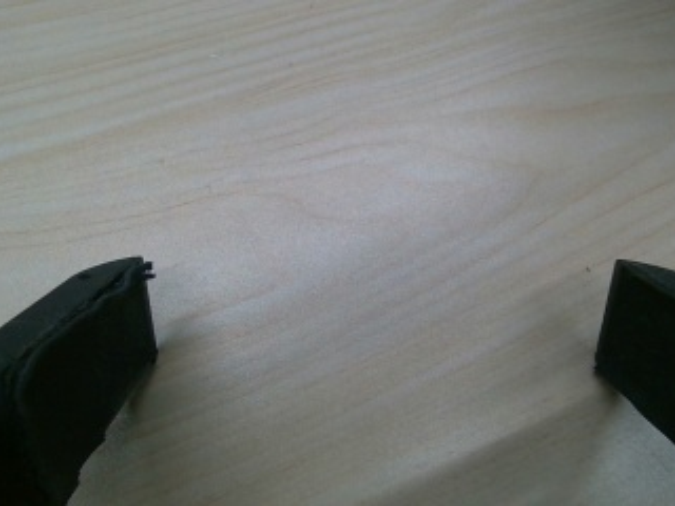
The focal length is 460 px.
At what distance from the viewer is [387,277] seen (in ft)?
0.338

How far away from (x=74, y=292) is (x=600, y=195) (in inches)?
4.59

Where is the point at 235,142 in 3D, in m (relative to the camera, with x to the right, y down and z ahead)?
(-0.027, -0.029, 0.121)

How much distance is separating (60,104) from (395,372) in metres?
0.116

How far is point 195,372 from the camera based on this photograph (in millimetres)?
93

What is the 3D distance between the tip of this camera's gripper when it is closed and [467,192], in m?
0.031

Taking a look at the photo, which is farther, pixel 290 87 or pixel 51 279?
pixel 290 87

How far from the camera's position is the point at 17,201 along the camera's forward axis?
0.112 m

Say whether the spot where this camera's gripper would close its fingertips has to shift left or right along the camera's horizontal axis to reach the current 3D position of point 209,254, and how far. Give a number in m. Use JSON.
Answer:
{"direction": "left", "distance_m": 0.039}

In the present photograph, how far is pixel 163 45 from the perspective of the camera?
5.42 inches

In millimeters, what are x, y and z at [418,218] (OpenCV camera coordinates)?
(19, -8, 110)

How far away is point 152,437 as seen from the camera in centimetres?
8.7

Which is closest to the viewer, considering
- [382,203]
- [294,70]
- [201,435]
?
[201,435]

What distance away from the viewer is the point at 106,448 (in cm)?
8.6

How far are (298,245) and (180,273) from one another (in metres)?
0.027

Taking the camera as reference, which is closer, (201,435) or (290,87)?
(201,435)

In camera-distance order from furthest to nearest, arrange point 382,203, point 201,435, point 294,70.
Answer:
point 294,70 > point 382,203 > point 201,435

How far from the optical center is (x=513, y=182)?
0.115m

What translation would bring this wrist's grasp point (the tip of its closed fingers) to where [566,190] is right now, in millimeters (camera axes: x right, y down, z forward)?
(48, -22, 2)

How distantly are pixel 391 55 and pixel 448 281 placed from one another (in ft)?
0.242

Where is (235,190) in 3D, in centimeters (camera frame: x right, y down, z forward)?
(-2.5, -1.5, 11.3)

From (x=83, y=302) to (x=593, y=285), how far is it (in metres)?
0.102

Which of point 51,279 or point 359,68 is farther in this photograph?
point 359,68

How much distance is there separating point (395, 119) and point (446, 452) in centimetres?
8.3

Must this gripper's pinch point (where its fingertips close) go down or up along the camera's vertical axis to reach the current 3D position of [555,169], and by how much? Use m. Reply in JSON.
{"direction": "up", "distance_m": 0.028}

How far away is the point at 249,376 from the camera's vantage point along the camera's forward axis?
93 millimetres

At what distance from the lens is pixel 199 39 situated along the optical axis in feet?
0.455
